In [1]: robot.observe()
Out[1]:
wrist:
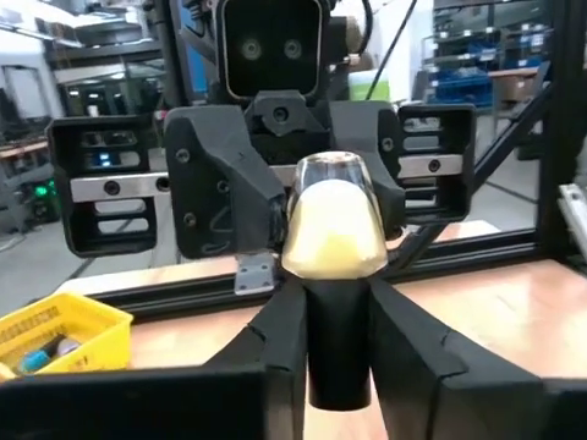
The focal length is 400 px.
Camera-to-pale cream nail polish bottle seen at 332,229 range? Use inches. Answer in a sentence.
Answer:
I'd estimate 3.5 inches.
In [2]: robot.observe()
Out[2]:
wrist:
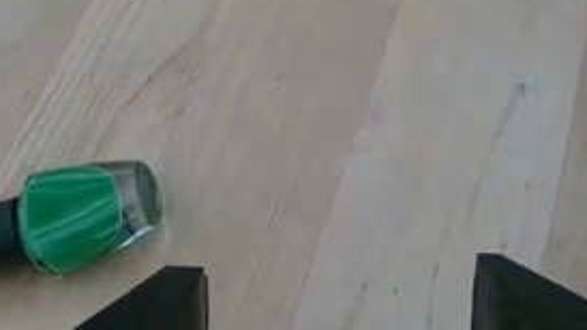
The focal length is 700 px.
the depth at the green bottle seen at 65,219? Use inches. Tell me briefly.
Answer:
About 6.2 inches from the camera.
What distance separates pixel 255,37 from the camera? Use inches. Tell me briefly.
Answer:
Close to 7.5 inches.
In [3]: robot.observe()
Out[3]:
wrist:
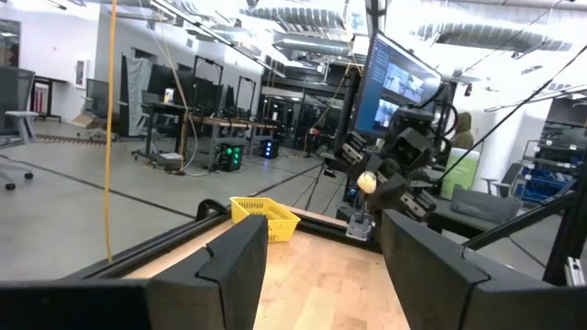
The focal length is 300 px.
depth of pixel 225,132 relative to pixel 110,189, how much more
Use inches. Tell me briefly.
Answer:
Around 84.9 inches deeper.
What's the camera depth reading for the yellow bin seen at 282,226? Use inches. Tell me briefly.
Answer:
Approximately 24.9 inches.
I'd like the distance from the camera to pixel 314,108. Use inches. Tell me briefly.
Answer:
Looks like 228.3 inches.
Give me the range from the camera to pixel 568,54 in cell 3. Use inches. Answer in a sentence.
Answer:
Its depth is about 153.7 inches.
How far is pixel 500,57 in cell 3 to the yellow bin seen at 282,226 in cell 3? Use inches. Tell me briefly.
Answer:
Estimated: 213.4 inches.
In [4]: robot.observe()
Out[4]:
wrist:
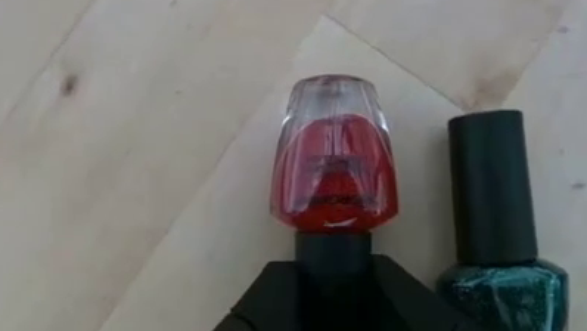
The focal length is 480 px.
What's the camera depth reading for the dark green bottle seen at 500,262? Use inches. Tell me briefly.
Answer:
Looks like 3.4 inches.
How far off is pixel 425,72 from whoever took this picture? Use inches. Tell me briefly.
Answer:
Somewhere near 4.0 inches.
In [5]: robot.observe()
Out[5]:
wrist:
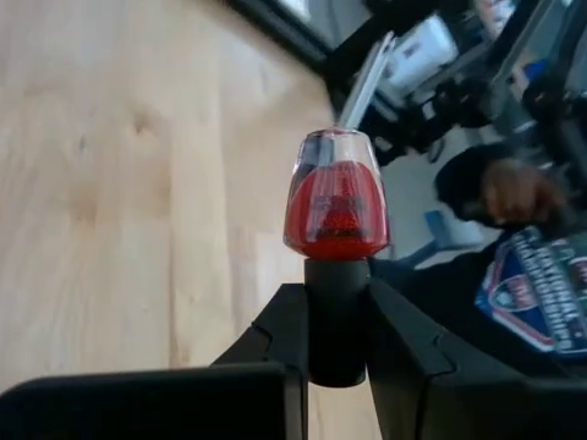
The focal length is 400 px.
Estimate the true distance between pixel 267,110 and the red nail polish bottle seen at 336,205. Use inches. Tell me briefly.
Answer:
Roughly 13.4 inches.
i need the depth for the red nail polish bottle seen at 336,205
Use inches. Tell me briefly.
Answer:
Roughly 3.6 inches from the viewpoint.
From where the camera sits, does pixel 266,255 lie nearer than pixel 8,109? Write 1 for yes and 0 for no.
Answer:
0
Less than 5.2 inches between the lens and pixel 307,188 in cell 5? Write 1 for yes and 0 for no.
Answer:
1
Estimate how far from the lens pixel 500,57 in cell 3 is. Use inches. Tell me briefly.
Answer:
Approximately 180.2 inches.
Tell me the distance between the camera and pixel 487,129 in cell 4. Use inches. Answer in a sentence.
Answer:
It's 3.6 inches away.
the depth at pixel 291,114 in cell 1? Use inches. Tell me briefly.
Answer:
Maybe 7.0 inches.
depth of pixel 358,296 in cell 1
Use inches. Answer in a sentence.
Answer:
That's 3.6 inches.
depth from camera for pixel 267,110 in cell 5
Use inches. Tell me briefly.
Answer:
16.2 inches or so.
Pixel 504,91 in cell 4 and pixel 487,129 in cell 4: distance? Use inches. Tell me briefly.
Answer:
0.6 inches
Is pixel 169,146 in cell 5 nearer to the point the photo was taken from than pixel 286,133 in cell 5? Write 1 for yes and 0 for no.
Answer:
1
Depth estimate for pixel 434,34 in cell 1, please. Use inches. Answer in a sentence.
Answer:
Its depth is about 185.9 inches.
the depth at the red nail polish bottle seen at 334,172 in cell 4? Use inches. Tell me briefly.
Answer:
Looks like 3.4 inches.
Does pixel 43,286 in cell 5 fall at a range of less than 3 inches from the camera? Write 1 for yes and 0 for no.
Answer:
0
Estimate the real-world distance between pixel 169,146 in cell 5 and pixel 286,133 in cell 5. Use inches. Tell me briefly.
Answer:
approx 6.3 inches
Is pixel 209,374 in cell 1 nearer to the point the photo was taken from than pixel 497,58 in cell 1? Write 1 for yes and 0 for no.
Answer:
1
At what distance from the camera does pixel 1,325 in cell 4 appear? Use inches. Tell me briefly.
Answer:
Estimated at 3.9 inches.
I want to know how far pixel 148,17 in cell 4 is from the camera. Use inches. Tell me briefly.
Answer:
Looks like 4.0 inches.
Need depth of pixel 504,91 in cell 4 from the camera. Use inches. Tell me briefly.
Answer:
Roughly 4.0 inches from the viewpoint.
